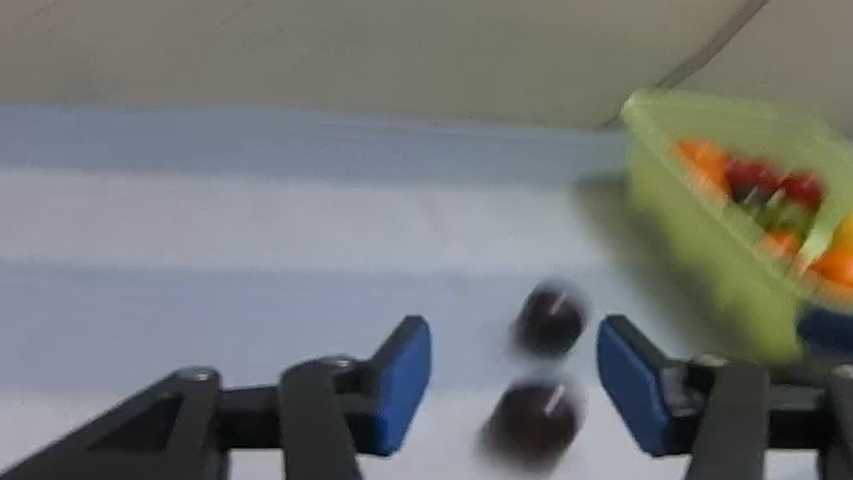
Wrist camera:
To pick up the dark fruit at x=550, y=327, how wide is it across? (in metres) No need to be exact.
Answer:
0.02 metres
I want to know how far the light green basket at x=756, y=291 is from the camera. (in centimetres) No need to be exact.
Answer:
24 centimetres
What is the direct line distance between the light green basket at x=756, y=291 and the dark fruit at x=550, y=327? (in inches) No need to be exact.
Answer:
3 inches
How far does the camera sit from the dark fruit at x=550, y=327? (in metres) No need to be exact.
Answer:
0.22 metres
